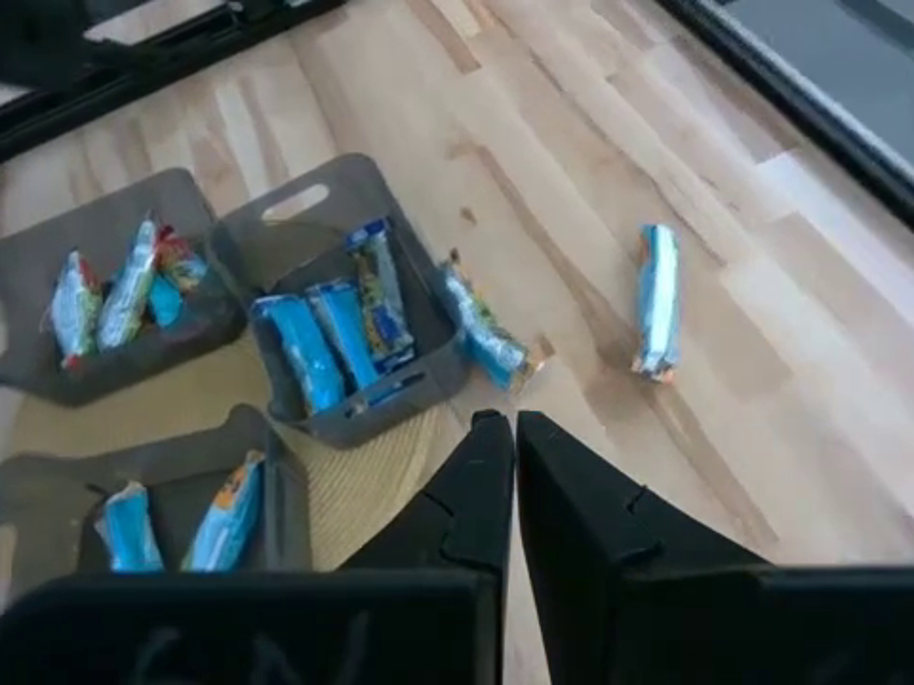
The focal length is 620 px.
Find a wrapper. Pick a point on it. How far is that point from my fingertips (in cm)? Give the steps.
Where the fingertips would meet: pixel (524, 444), depth ≈ 10.9 cm
Wrapper: pixel (233, 512), depth ≈ 41.1 cm
Forward = object depth - fingertip depth = 41.1 - 10.9 = 30.2 cm
Right of the fingertips ≈ -16.4 cm
Down from the fingertips ≈ 9.7 cm
Straight-line distance = √(forward² + right² + down²) = √(30.2² + (-16.4)² + 9.7²) = 35.7 cm
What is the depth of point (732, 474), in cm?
39.6
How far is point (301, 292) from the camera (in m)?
0.520
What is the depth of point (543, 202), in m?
0.528
